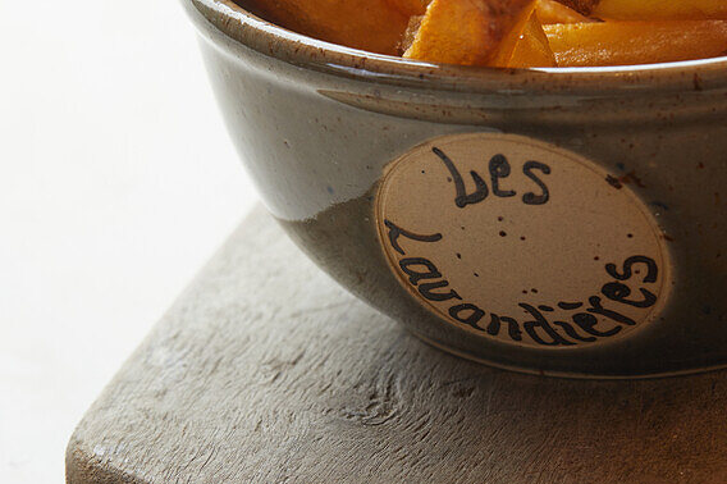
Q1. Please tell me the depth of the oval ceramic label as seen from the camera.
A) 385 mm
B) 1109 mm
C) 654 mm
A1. A) 385 mm

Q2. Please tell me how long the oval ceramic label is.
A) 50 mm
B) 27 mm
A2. A) 50 mm

